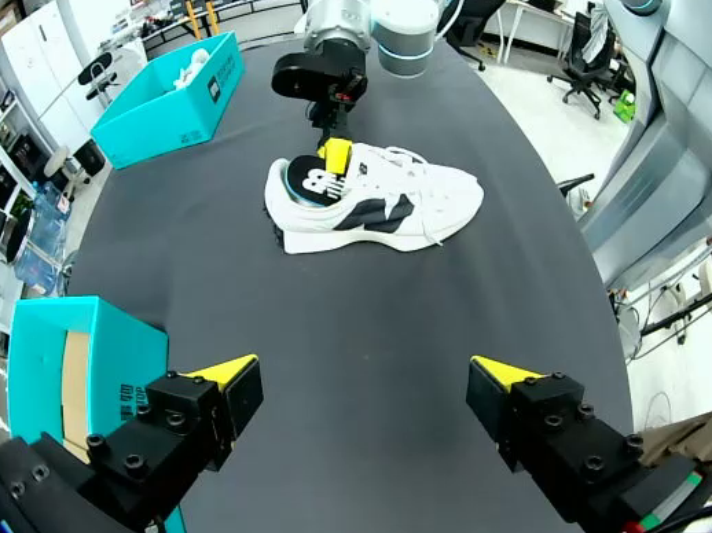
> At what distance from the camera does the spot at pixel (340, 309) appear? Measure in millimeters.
In this image, the depth of the spot at pixel (340, 309) is roughly 348 mm.
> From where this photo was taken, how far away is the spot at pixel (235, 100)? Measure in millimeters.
The spot at pixel (235, 100) has a depth from the camera of 580 mm.
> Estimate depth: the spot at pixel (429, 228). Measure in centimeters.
Along the camera's viewing axis, the spot at pixel (429, 228) is 35.7 cm out.
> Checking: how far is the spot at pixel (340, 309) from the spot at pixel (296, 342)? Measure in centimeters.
The distance separating the spot at pixel (340, 309) and the spot at pixel (296, 342) is roughly 6.7 cm.
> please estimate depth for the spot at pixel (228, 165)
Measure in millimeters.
The depth of the spot at pixel (228, 165) is 471 mm.
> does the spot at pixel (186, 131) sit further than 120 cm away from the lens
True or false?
False
